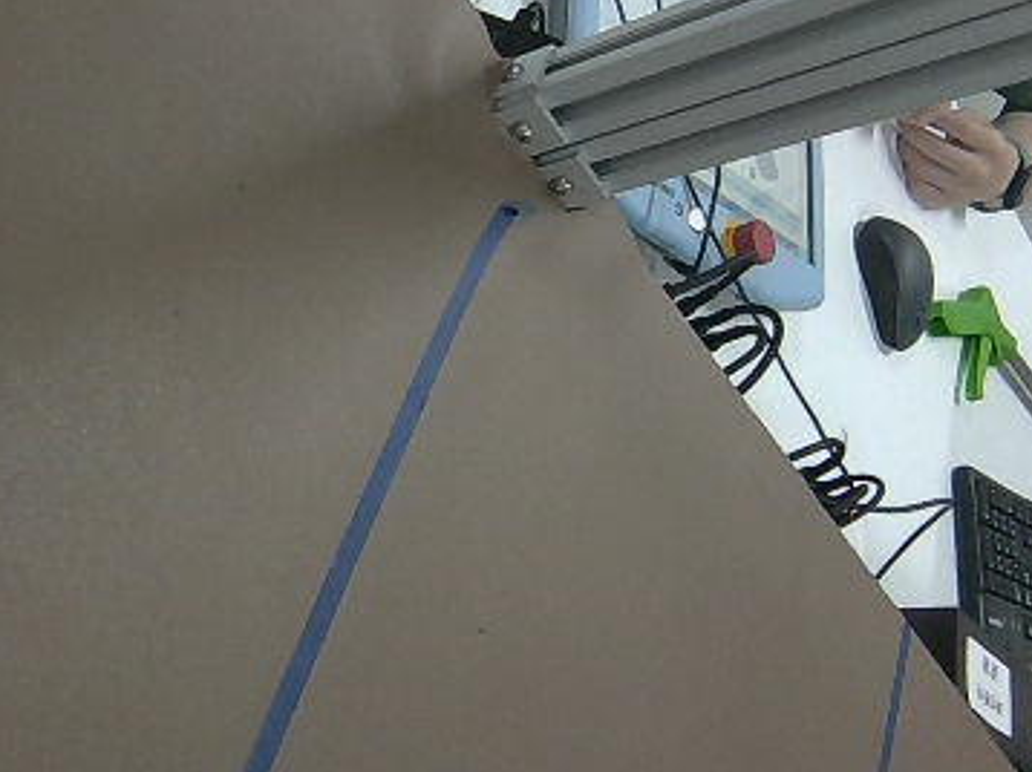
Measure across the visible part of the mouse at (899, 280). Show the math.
Physical span: about 10.2 cm
Edge pixels: (882, 218), (916, 340)
Apparent span = sqrt((916 - 882)^2 + (340 - 218)^2) = 127 px
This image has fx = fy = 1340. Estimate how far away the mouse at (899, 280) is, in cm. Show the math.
Depth = focal length * physical span / apparent span = 1340 * 10.2 / 127 = 107.6 cm
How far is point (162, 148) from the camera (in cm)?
43.2
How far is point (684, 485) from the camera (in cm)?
62.4
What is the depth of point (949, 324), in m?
1.143
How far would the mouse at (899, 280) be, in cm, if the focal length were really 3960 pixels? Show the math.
Depth = focal length * physical span / apparent span = 3960 * 10.2 / 127 = 318.0 cm
